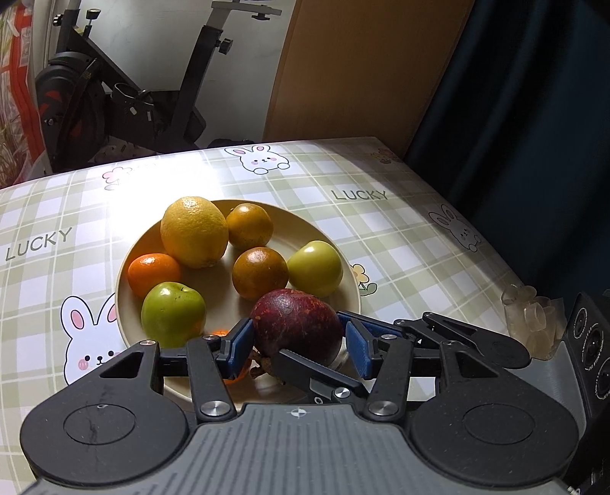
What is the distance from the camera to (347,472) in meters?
0.041

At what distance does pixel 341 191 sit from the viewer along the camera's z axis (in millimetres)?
369

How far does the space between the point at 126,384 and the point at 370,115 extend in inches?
23.19

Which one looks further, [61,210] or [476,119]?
[476,119]

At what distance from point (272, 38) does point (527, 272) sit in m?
1.117

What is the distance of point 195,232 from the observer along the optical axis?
203 mm

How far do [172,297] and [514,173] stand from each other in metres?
0.492

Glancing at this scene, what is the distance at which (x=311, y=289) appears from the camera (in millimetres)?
223

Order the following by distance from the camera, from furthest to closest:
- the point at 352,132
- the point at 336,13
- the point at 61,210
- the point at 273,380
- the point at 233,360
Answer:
1. the point at 352,132
2. the point at 336,13
3. the point at 61,210
4. the point at 273,380
5. the point at 233,360

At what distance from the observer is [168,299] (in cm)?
16.3

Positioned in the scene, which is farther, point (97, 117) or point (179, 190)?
point (97, 117)

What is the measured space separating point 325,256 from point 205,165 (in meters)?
0.225

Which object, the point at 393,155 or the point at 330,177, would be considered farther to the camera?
the point at 393,155

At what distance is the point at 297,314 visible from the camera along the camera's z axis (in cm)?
14.8

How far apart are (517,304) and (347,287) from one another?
0.789ft

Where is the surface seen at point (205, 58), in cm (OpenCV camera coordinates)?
(-27.6, -58.3, 65.5)

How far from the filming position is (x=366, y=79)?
455mm

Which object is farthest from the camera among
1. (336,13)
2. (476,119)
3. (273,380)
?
(476,119)

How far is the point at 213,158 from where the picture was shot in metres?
0.361

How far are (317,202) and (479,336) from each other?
0.239 metres

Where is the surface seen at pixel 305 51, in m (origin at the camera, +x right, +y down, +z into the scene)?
(0.012, -0.373, 0.420)

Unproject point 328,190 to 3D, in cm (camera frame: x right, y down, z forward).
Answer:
(3.8, -8.6, 36.2)

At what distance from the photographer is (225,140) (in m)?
1.138
